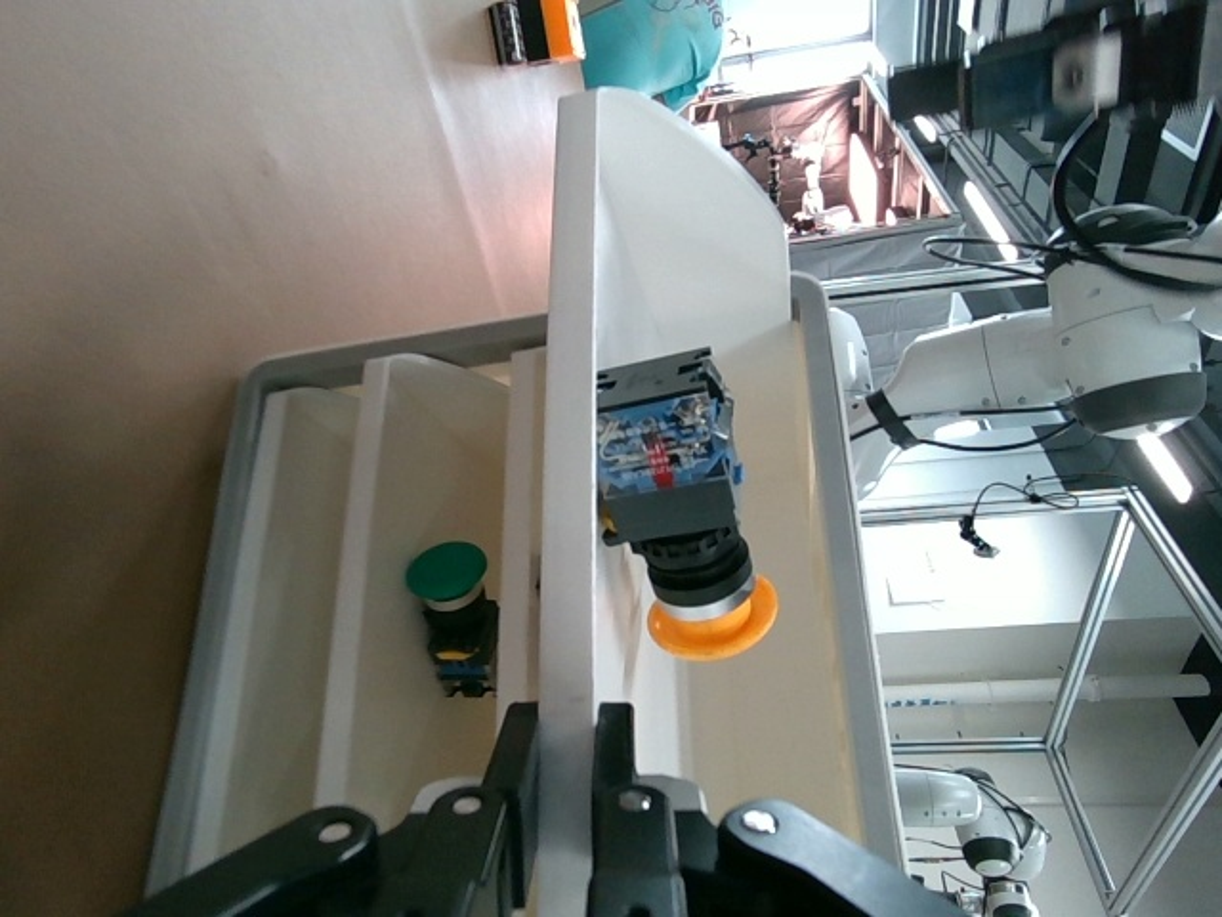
Query: Tell me the width of the green button at column 451, row 568 in the real world.
Result: A grasp on the green button at column 451, row 568 requires a jaw opening of about 3.7 cm.
Query: camera to the green button at column 451, row 568 distance pls
Result: Measured from the camera, the green button at column 451, row 568 is 34.6 cm away.
